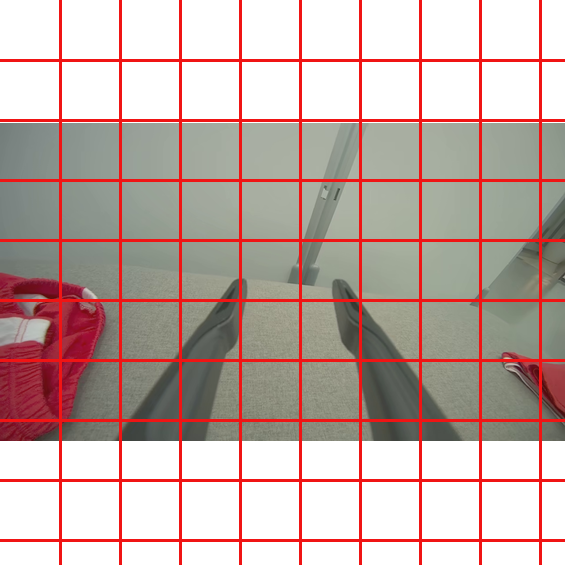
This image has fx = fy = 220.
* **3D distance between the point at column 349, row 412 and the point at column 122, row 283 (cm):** 31
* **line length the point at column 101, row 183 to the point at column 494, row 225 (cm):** 122
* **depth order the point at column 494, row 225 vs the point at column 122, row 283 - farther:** point at column 494, row 225
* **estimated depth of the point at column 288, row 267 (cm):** 70
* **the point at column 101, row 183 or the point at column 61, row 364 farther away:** point at column 101, row 183
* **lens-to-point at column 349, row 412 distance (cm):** 20
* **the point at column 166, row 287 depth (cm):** 29
